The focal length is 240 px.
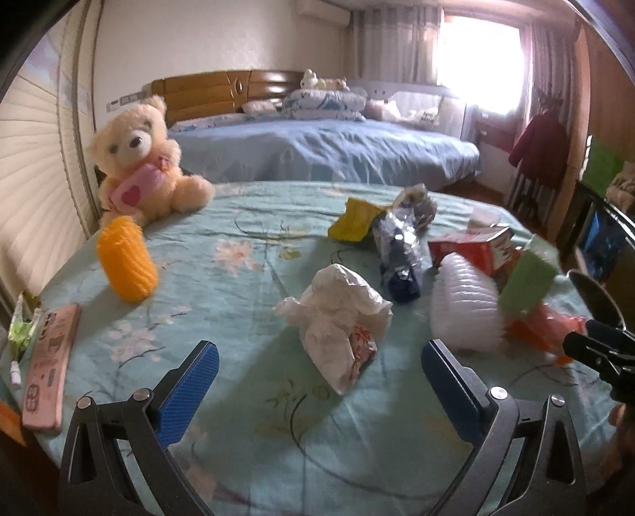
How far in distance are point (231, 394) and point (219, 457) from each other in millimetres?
45

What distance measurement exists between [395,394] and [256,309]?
5.02 inches

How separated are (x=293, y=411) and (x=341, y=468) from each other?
0.047 m

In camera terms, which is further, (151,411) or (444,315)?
(444,315)

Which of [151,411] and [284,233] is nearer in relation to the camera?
[151,411]

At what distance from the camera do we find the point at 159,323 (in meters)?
0.176

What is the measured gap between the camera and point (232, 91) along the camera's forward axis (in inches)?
70.05

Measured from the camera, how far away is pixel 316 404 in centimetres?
13.7

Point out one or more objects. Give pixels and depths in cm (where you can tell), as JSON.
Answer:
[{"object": "pink phone", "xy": [48, 361]}, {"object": "ribbed white cup", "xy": [464, 306], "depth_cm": 12.8}, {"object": "yellow wrapper", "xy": [353, 220], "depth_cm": 25.8}, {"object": "crushed bottle", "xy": [399, 250]}, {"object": "teddy bear", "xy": [139, 159], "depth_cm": 25.5}, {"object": "red box", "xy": [472, 246], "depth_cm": 16.0}]

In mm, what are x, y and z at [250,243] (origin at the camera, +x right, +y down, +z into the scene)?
(-82, -34, 275)

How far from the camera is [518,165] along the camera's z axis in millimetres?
1486

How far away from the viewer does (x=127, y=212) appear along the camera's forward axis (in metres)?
0.277

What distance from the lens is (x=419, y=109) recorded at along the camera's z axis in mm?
1695

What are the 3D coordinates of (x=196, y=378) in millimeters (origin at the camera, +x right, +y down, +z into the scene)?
(-51, 43, 84)

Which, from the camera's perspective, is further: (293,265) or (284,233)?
(284,233)

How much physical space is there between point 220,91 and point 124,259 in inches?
95.10

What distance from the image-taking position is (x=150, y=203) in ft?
1.001

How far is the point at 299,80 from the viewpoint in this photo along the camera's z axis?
2.179 m
